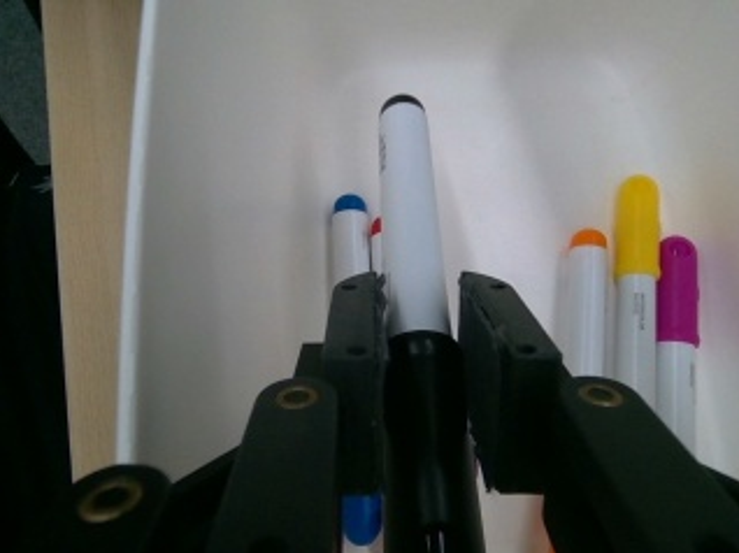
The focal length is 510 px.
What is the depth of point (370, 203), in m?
0.23
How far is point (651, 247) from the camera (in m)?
0.20
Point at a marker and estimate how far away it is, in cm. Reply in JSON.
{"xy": [677, 293], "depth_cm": 19.7}
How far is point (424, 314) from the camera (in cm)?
9.6
